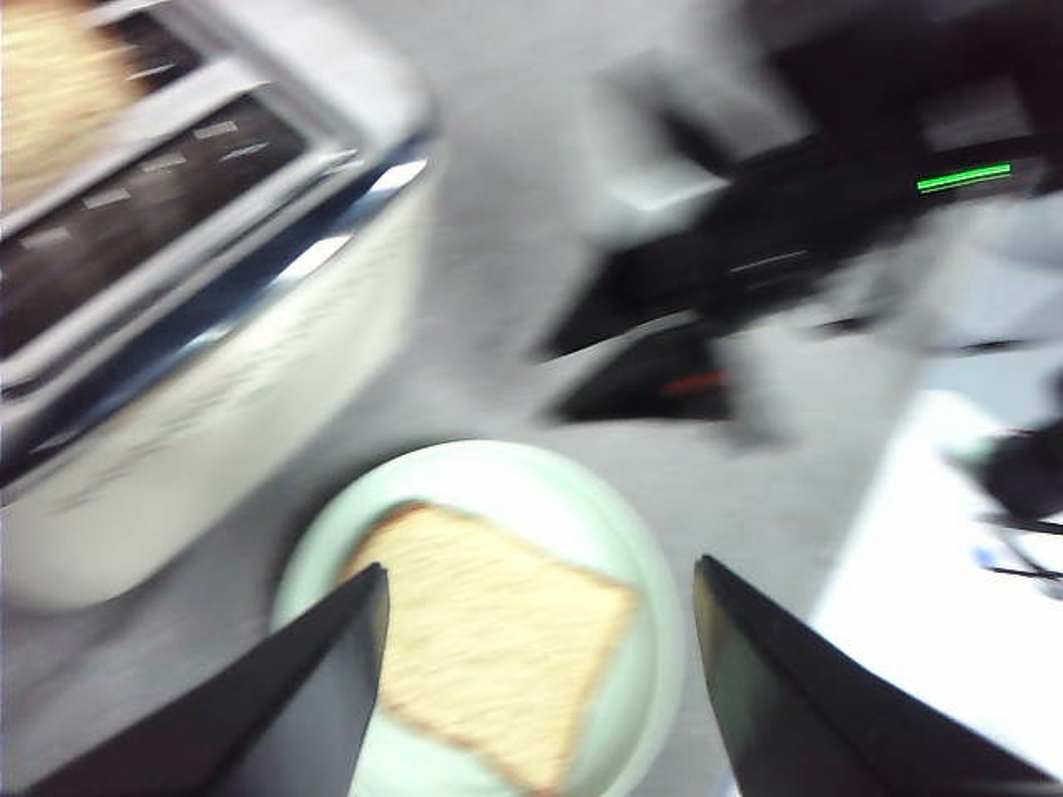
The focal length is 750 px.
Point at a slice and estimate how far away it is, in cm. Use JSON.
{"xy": [504, 631], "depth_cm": 39.7}
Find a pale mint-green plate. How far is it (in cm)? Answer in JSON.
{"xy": [525, 488], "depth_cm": 44.6}
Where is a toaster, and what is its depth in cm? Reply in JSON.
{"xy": [208, 286], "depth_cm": 25.3}
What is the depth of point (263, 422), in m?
0.333
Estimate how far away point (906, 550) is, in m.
0.499
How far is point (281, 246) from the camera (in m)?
0.266
